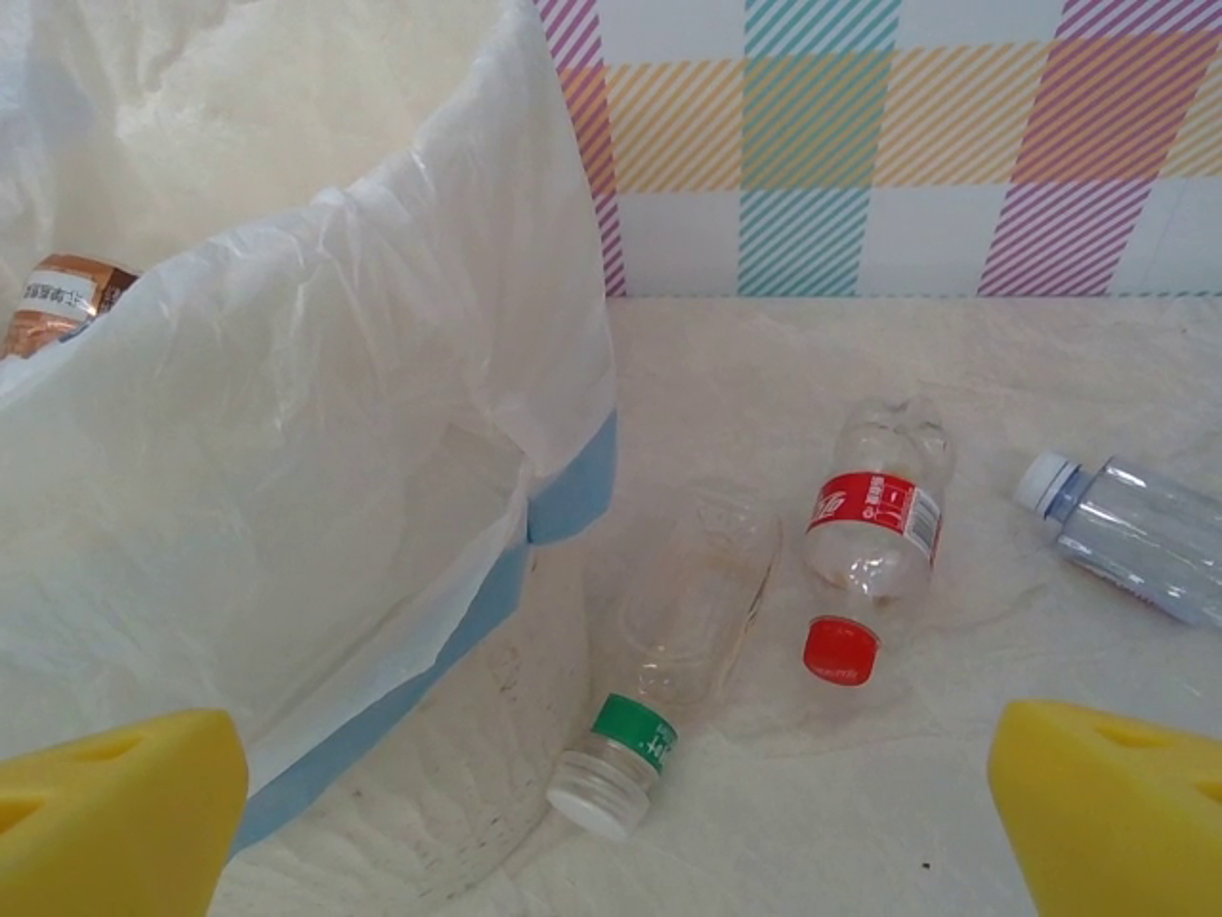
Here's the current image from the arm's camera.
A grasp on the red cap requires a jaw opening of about 2.9 centimetres.
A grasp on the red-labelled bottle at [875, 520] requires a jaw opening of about 5.8 centimetres.
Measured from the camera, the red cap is 33.2 centimetres away.
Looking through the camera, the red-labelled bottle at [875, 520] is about 35.1 centimetres away.
